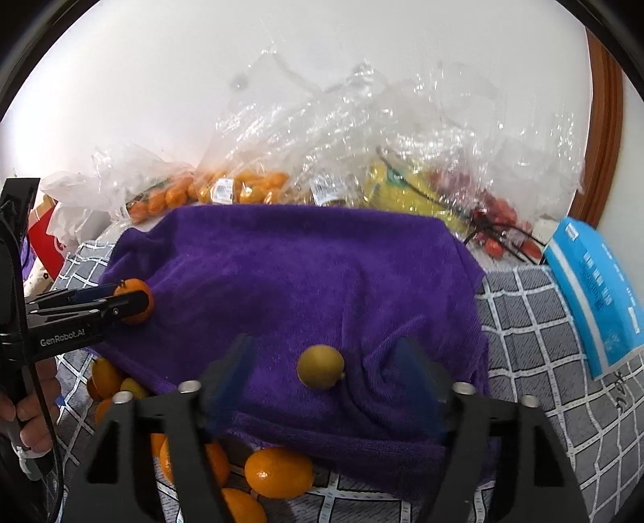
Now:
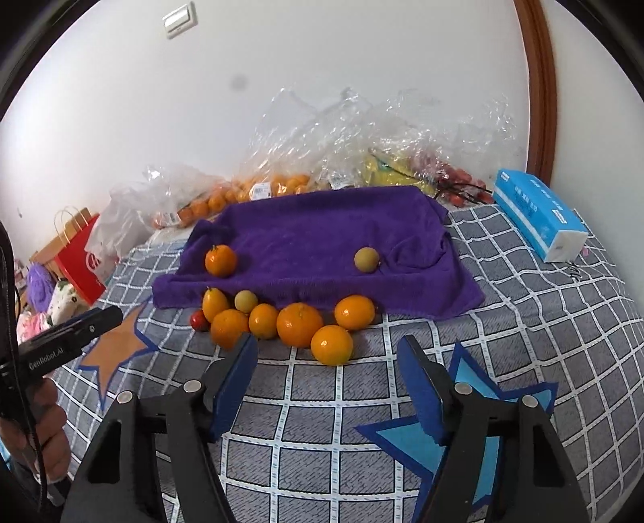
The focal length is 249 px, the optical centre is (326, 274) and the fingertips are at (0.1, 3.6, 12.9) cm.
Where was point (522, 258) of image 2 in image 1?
[573, 378]
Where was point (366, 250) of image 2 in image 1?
[324, 349]
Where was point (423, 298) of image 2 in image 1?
[398, 477]
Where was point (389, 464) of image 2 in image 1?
out of view
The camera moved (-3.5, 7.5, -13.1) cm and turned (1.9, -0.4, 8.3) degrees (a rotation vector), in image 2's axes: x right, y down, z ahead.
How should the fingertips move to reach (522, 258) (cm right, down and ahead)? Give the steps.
Match in image 1: (573, 378)
Lens distortion: too large to triangulate
Depth ≈ 23.3 cm
Right of the camera ≈ 23.8 cm
Down from the camera ≈ -2.0 cm
Offset = (right, down, depth) - fingertips = (23.8, -2.0, 23.3) - (0.1, 3.6, 12.9) = (23.7, -5.6, 10.4) cm
Would closing now pinch that exact spot? no
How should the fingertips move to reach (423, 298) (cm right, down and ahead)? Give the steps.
Match in image 1: (398, 477)
Lens distortion: too large to triangulate
Depth ≈ 21.4 cm
Right of the camera ≈ 8.8 cm
Down from the camera ≈ 2.2 cm
Offset = (right, down, depth) - fingertips = (8.8, 2.2, 21.4) - (0.1, 3.6, 12.9) = (8.7, -1.4, 8.5) cm
Would closing now pinch that exact spot? no
